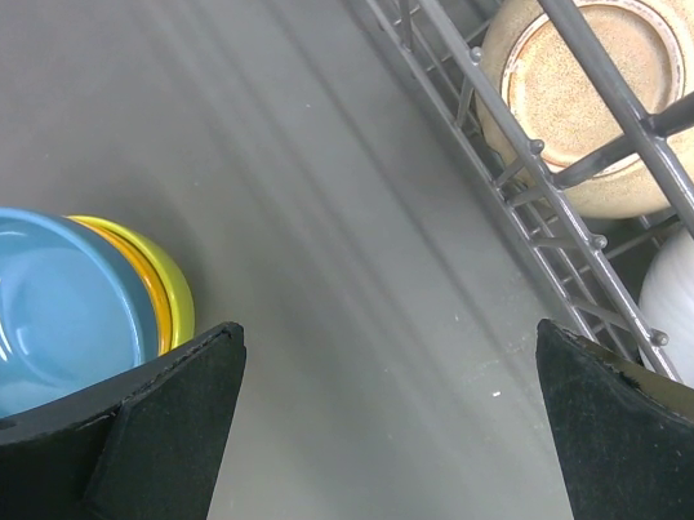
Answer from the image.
gap between jaw tips and the yellow-green bowl seen at (x=173, y=278)? Roughly is fine.
Roughly 0.16 m.
Does the beige bowl seen at (x=657, y=16) appear on the left or right relative to the tool tip?
Right.
Measured only along the gripper's pointing direction, how far away from the fingertips is the beige bowl seen at (x=657, y=16)? Roughly is fine.
Roughly 0.08 m.
